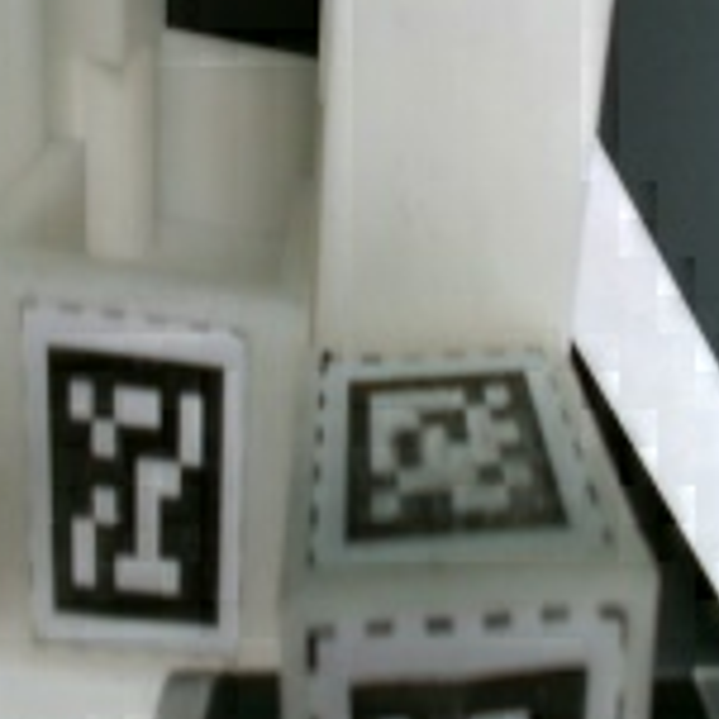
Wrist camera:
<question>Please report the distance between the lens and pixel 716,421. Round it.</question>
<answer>Roughly 0.17 meters.</answer>
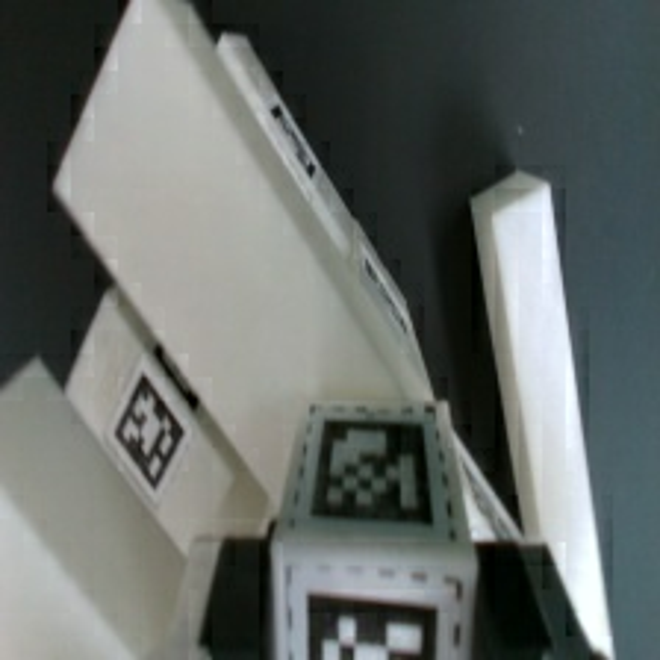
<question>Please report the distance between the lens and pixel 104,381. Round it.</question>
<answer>Roughly 0.17 meters.</answer>
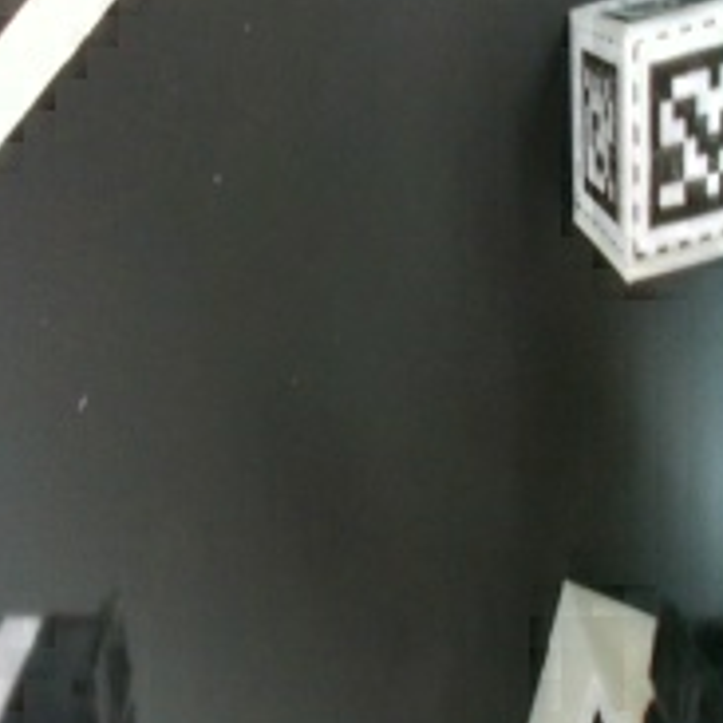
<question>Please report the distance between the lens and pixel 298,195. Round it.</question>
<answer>Roughly 0.16 meters.</answer>
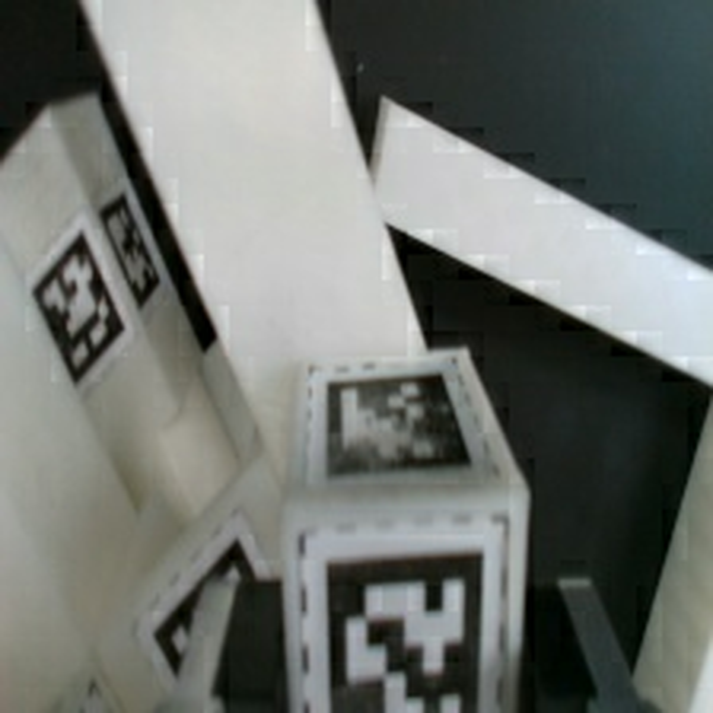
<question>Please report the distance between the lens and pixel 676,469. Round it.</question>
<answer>Roughly 0.21 meters.</answer>
